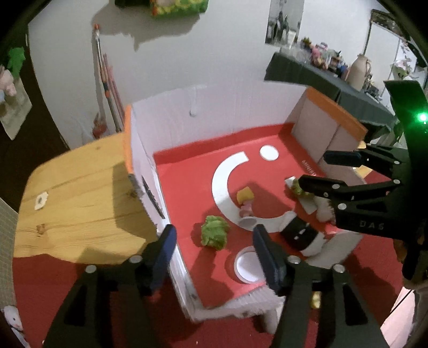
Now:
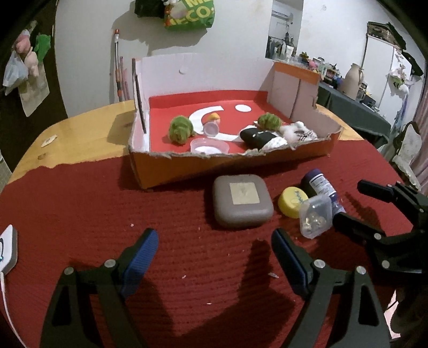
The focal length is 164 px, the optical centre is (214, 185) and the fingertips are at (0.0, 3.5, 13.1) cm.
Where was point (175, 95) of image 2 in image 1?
[187, 146]
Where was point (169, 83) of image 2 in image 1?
[178, 130]
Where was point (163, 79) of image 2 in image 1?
[170, 125]
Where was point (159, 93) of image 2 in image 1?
[165, 146]
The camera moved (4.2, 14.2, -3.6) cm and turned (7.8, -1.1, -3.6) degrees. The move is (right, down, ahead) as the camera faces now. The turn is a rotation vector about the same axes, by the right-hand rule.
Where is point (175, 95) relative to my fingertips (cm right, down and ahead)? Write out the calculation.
Same point in image 1: (187, 146)
Lens distortion: too large to triangulate
Depth ~ 27.0 cm
Right of the camera ~ -7.3 cm
Down from the camera ~ -16.8 cm
From the fingertips = (right, down, depth) - fingertips = (-7.3, -16.8, 27.0) - (0.0, 3.5, 13.1) = (-7.3, -20.3, 13.9) cm
Between the fingers? no
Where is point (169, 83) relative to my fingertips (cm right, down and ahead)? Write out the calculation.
Same point in image 1: (178, 130)
Lens distortion: too large to triangulate
Depth ~ 25.2 cm
Right of the camera ~ -8.2 cm
Down from the camera ~ -18.7 cm
From the fingertips = (right, down, depth) - fingertips = (-8.2, -18.7, 25.2) - (0.0, 3.5, 13.1) = (-8.2, -22.2, 12.1) cm
Between the fingers? no
